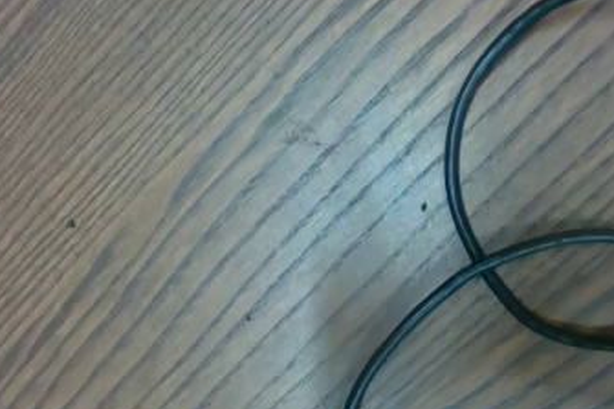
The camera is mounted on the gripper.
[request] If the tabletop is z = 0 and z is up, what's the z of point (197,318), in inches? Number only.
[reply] 0.0
